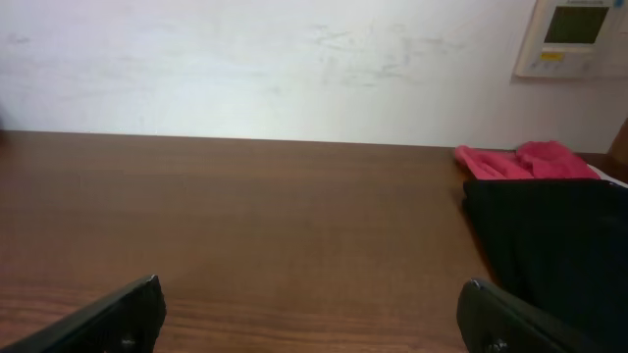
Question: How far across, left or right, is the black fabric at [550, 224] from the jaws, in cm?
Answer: It's 28.1 centimetres right.

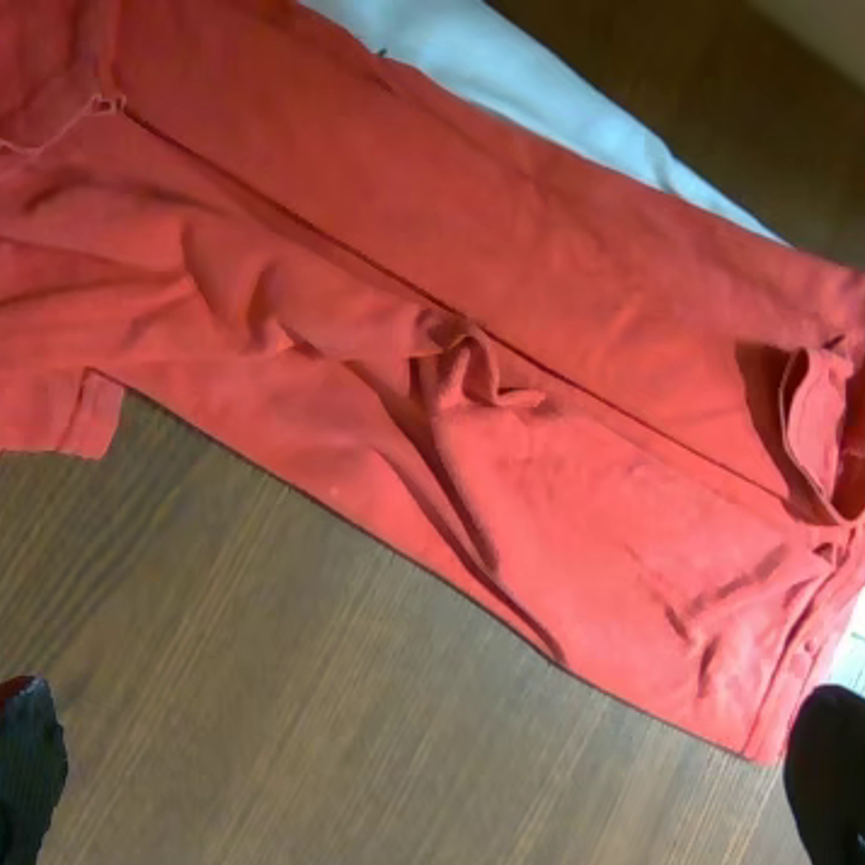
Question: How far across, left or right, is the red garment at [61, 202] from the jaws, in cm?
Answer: It's 12.8 centimetres left.

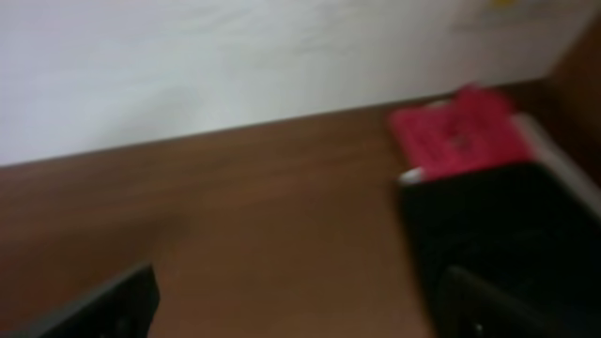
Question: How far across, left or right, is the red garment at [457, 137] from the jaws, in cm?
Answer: It's 23.7 centimetres right.

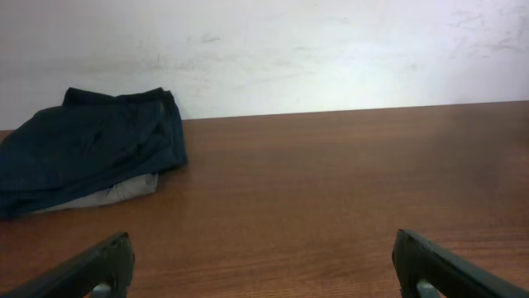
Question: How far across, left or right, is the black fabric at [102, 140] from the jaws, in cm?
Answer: It's 26.9 centimetres left.

